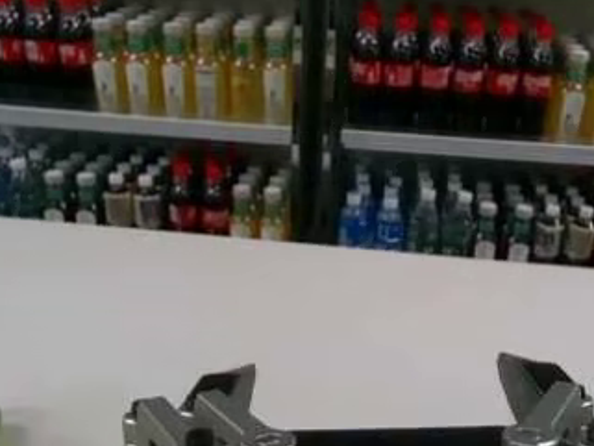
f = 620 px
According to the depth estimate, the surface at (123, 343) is 0.47m from the camera.
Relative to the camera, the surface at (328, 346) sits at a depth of 0.47m.
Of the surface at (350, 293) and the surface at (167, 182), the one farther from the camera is the surface at (167, 182).
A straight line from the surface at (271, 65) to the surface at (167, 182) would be 0.37m long.
